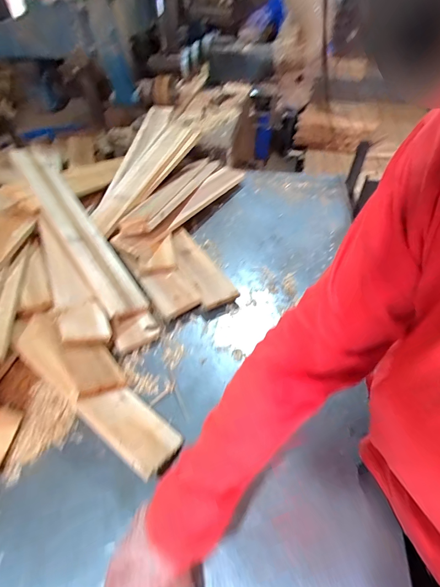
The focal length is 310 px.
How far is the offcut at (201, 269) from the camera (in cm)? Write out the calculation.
Opposite edges: (175, 231), (228, 303)
True span ~ 20.5 cm
Apparent span = sqrt((228 - 175)**2 + (303 - 231)**2) = 89 px
Depth = focal length * true span / apparent span = 310 * 20.5 / 89 = 71.4 cm
